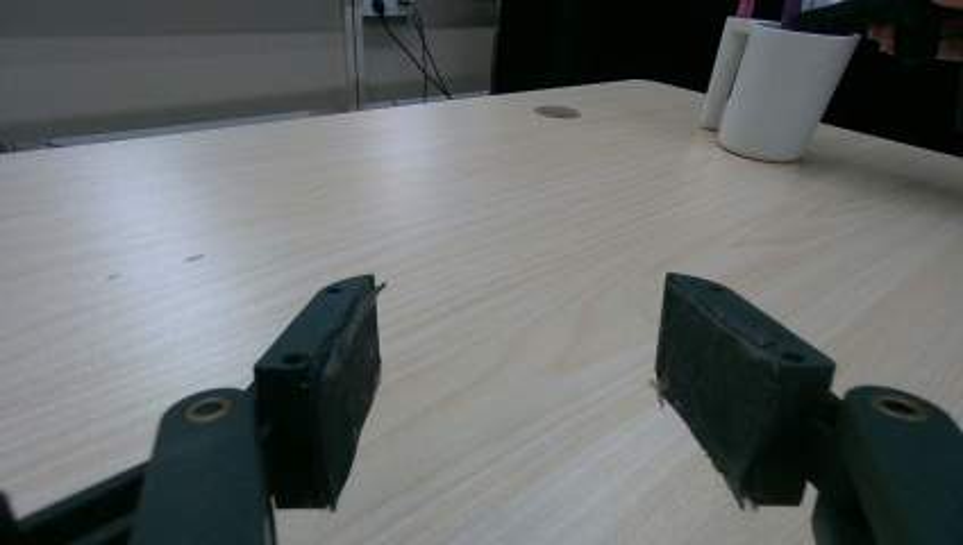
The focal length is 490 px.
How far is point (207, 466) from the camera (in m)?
0.055
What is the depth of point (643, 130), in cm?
46.5
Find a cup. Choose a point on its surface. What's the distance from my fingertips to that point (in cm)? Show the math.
Where the fingertips would meet: pixel (523, 305), depth ≈ 11.4 cm
Cup: pixel (784, 96), depth ≈ 37.4 cm
Forward = object depth - fingertip depth = 37.4 - 11.4 = 26.0 cm
Right of the fingertips ≈ 22.2 cm
Down from the fingertips ≈ -14.3 cm
Straight-line distance = √(forward² + right² + down²) = √(26.0² + 22.2² + (-14.3)²) = 37.1 cm
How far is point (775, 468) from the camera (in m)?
0.070
